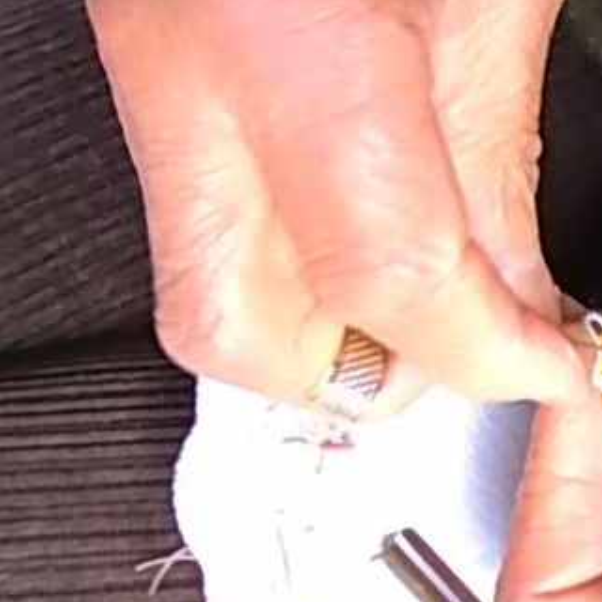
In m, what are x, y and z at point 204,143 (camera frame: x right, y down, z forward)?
(-0.013, -0.020, 0.146)

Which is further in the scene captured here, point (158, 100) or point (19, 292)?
point (19, 292)

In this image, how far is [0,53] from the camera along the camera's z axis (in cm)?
26.2

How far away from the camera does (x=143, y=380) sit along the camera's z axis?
0.249m

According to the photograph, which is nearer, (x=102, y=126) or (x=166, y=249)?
(x=166, y=249)

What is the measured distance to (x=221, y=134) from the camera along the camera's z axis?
0.477 feet

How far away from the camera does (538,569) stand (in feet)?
0.576

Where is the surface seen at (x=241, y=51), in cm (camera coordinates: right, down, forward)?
(-0.7, -3.0, 13.4)

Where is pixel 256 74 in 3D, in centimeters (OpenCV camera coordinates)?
(-0.5, -2.7, 13.4)

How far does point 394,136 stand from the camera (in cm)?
13.5

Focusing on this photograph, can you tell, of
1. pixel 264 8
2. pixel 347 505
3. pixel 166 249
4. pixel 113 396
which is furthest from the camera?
pixel 113 396

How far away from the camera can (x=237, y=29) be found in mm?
132

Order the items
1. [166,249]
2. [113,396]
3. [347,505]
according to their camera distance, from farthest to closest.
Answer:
[113,396], [347,505], [166,249]

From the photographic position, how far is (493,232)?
6.37 inches

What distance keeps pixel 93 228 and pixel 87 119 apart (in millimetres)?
25

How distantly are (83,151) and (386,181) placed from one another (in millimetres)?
139

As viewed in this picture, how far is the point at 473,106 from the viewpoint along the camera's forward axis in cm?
15.7

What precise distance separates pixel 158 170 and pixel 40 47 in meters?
0.129

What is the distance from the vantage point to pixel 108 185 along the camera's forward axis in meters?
0.261

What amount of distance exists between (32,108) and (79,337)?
0.182 ft

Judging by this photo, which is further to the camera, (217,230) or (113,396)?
(113,396)
